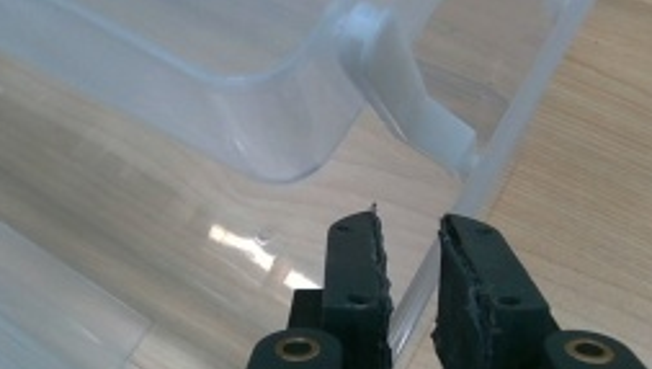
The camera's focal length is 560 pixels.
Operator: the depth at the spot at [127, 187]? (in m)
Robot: about 0.249 m
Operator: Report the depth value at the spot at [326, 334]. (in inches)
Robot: about 2.9 in
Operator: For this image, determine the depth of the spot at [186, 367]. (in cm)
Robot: about 20.7 cm
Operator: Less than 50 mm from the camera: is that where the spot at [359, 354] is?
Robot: no
